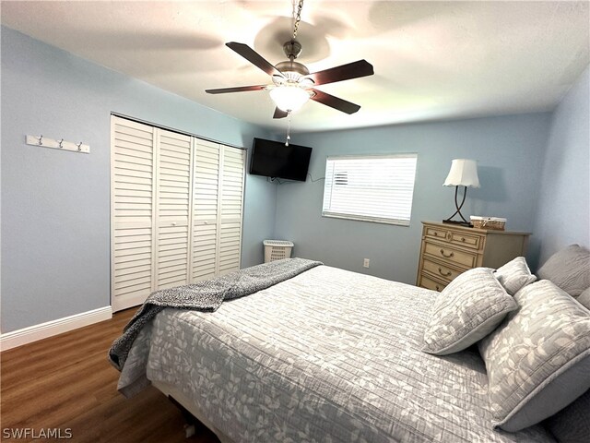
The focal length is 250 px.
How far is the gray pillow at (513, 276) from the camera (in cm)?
122.9
